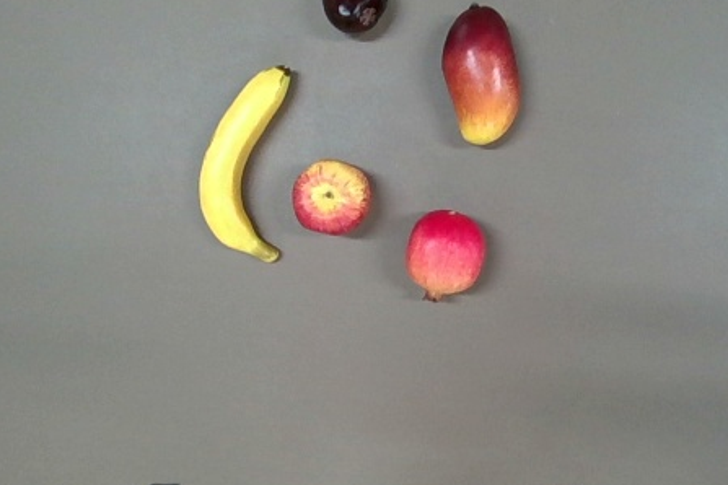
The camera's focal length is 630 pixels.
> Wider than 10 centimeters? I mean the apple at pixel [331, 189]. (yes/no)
no
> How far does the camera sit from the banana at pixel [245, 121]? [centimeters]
60.5 centimeters
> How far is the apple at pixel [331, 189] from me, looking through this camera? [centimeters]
57.9 centimeters
